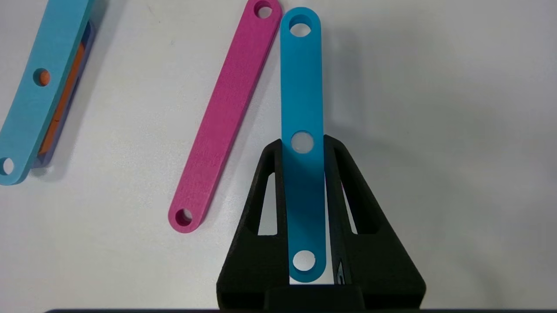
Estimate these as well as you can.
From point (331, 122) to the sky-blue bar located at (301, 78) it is 3 centimetres.
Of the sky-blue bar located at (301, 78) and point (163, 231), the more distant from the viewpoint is point (163, 231).
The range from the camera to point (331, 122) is 14 centimetres.
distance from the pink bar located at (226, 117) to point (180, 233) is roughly 7 centimetres
